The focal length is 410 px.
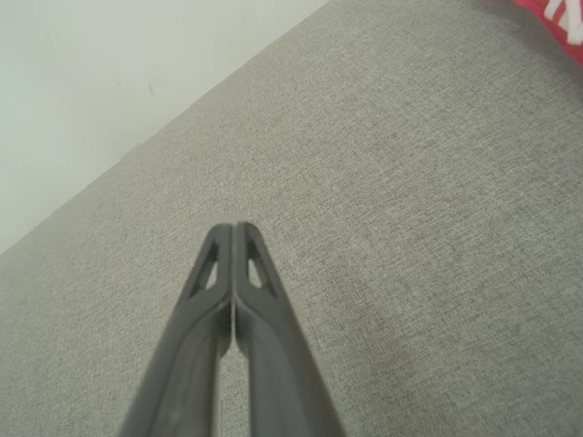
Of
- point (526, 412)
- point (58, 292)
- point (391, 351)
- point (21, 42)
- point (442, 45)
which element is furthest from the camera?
point (21, 42)

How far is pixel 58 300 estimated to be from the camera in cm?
30.6

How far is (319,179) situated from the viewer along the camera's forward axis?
0.234m

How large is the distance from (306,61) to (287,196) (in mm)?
158

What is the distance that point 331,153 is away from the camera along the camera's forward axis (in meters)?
0.243

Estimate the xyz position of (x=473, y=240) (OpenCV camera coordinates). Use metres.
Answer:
(0.072, 0.009, 0.171)

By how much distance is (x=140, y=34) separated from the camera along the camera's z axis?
56.2cm

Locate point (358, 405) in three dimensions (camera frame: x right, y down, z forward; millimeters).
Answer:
(25, 71, 157)

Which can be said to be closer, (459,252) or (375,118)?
(459,252)

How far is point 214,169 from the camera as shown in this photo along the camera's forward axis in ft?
0.996

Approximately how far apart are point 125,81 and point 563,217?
0.590m

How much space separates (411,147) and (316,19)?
24.9 centimetres

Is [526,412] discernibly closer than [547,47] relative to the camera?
Yes

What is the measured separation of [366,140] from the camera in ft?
0.768

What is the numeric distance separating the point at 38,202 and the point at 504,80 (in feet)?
2.321

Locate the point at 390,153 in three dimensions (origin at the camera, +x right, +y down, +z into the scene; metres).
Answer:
(0.051, -0.034, 0.219)

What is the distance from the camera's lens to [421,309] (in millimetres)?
166

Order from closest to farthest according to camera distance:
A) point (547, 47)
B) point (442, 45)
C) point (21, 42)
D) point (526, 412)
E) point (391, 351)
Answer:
point (526, 412)
point (391, 351)
point (547, 47)
point (442, 45)
point (21, 42)

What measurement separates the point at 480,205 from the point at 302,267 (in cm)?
8.3

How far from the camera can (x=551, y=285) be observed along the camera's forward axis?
0.150 metres

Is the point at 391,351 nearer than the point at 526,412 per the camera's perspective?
No

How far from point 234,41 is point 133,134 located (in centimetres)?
21.3

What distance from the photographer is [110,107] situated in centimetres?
60.8
